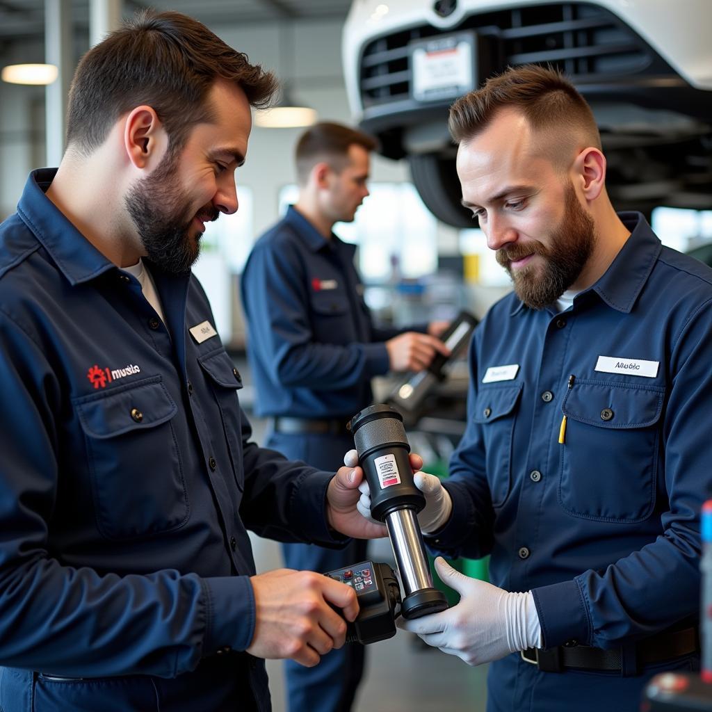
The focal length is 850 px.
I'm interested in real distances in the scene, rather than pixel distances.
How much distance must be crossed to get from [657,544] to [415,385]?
1.87 m

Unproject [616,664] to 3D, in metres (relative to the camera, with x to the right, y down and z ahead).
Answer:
(0.43, 0.51, 1.41)

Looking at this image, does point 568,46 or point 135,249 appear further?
point 568,46

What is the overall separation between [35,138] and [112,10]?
10.5 m

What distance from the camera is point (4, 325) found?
1.14m

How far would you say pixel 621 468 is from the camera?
141 cm

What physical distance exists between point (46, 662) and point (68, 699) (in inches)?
4.8

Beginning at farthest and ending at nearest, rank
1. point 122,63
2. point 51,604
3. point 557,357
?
1. point 557,357
2. point 122,63
3. point 51,604

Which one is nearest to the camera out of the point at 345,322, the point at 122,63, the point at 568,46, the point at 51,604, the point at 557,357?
the point at 51,604

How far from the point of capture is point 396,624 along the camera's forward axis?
55.4 inches

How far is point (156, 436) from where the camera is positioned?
1.29 metres

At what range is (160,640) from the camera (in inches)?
45.0

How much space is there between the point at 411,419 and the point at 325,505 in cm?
223

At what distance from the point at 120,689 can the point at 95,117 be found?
0.86m

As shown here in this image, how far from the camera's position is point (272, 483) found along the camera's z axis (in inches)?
65.1

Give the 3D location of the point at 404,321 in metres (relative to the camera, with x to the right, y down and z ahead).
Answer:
(0.46, -0.33, 8.05)

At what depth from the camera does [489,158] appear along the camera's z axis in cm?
151

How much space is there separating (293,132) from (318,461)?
9762mm

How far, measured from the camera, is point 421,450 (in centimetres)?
755

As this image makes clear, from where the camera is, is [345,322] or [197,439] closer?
[197,439]

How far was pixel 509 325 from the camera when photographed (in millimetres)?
1727

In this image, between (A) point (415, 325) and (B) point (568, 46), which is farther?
(A) point (415, 325)

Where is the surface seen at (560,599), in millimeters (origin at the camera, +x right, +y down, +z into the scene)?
(326, 387, 1353)
